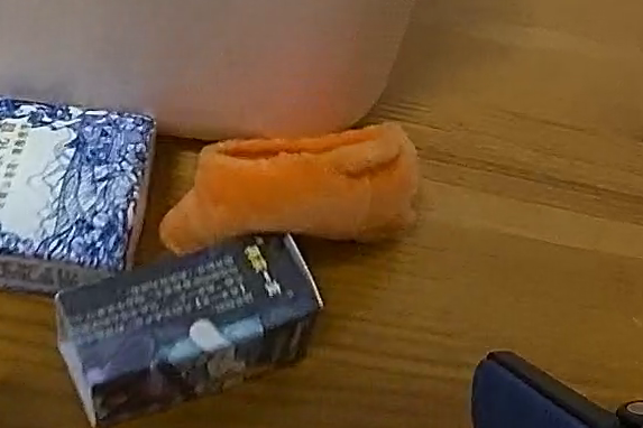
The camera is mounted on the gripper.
<question>From where this photo was taken, how far away is the orange cloth? Give it in mm. Just the number.</question>
<answer>180</answer>
<question>Check the length of the dark printed box. Give it in mm. Just the number.</question>
<answer>52</answer>
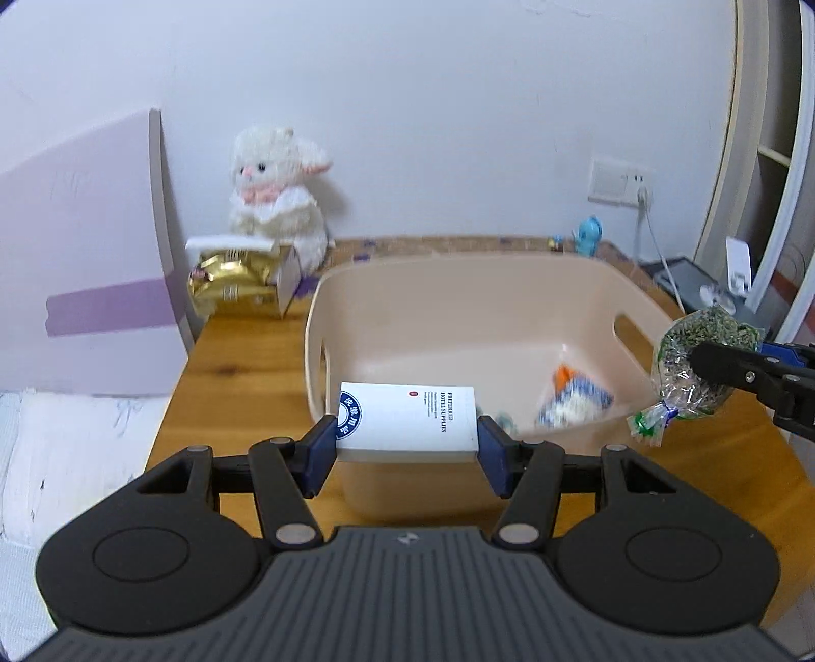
<question>From where this photo was taken, how far away is the beige bin? Give it in mm. Just the number.</question>
<answer>399</answer>
<question>Check the length of the small white box near (383, 421). Give it in mm. Just the number.</question>
<answer>55</answer>
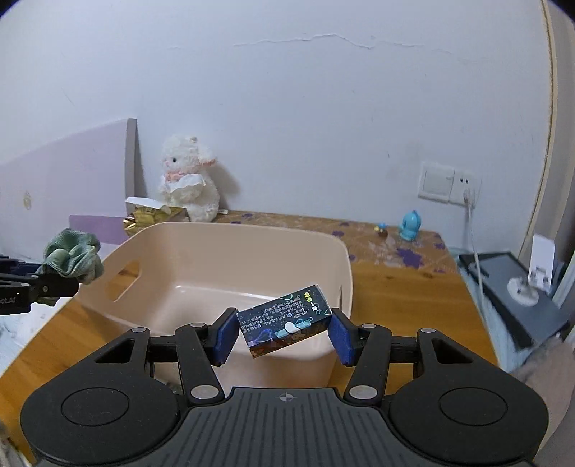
<question>From where this photo was taken, how far away is the dark printed box? Give it in mm. Just the number.</question>
<answer>127</answer>
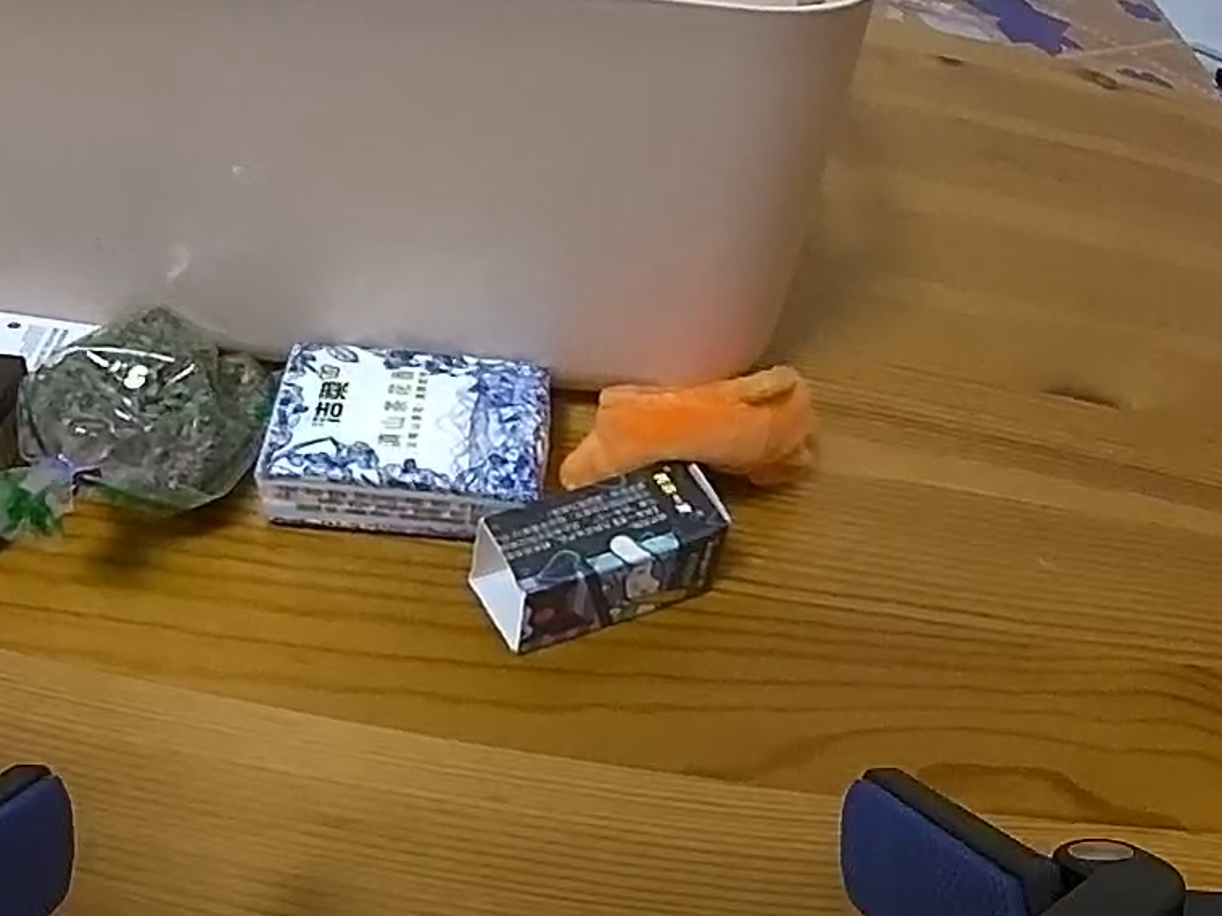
<question>From where this photo was taken, how far away is the orange cloth? Give it in mm. Just the number.</question>
<answer>274</answer>
